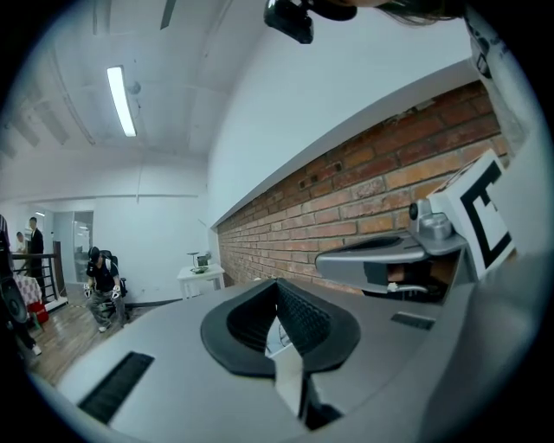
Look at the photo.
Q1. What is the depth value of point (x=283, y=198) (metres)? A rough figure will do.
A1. Its depth is about 0.74 metres.

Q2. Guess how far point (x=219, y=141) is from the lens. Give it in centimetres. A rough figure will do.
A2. 162 centimetres or so.

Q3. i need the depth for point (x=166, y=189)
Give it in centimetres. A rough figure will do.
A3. The camera is 215 centimetres from point (x=166, y=189).

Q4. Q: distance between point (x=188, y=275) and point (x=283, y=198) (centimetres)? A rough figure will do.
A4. Somewhere around 157 centimetres.

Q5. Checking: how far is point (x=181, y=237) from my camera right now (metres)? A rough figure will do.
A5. 2.22 metres, roughly.

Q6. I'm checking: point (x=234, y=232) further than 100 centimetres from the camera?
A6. Yes

